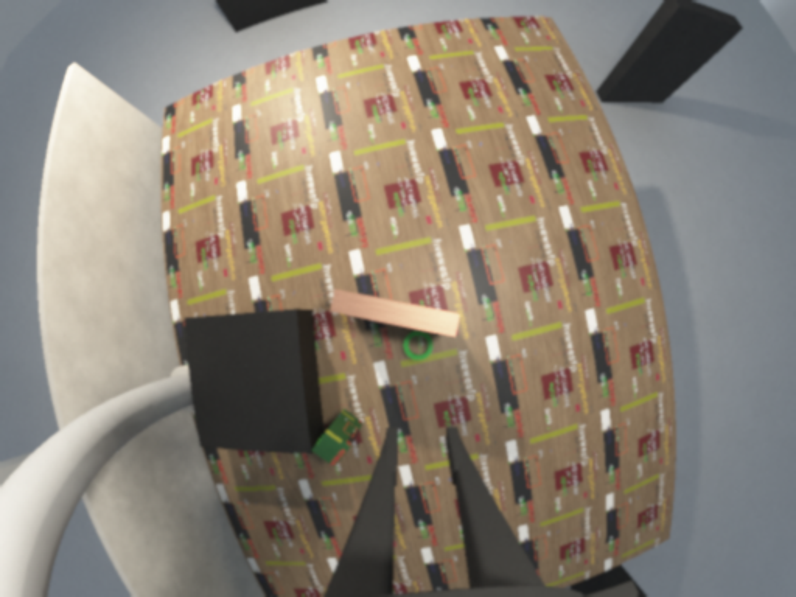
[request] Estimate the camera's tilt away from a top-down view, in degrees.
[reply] 4
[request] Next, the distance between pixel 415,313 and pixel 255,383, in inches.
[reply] 10.7
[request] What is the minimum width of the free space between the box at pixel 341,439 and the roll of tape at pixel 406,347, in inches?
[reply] 5.5
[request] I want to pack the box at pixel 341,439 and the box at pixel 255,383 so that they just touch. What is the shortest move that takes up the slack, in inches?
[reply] 0.4
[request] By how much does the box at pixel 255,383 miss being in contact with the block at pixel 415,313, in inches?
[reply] 2.6
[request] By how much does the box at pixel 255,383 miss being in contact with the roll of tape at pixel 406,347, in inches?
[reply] 5.8
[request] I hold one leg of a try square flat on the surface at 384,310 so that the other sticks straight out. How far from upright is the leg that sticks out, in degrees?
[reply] 0
